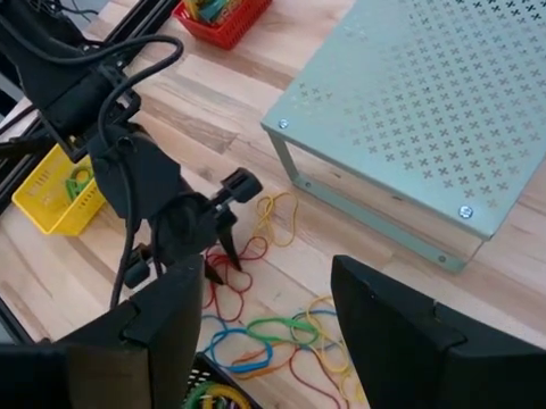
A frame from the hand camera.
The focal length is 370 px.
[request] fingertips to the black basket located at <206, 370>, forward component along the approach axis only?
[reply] around 20.2 centimetres
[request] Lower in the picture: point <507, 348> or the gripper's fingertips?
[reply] point <507, 348>
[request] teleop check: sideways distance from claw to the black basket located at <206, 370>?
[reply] 3.9 centimetres to the left
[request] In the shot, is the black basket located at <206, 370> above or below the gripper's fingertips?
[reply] below
